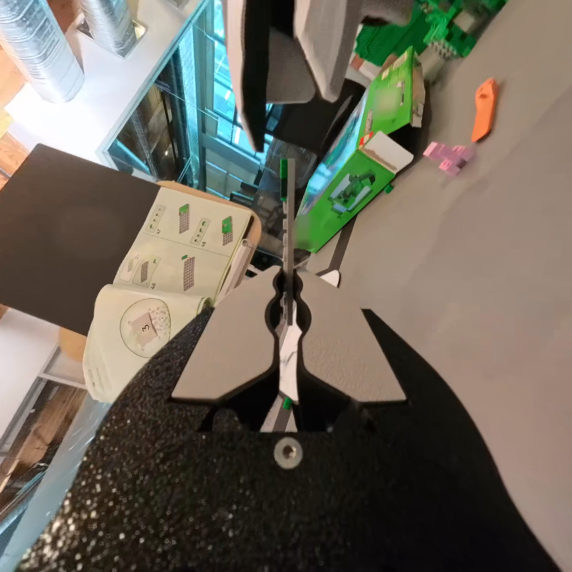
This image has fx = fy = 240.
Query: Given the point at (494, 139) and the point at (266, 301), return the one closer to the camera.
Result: point at (266, 301)
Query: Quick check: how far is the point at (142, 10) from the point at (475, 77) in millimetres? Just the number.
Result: 4008
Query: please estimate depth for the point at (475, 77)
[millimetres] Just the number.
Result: 292
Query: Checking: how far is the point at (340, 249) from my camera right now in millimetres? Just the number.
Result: 457
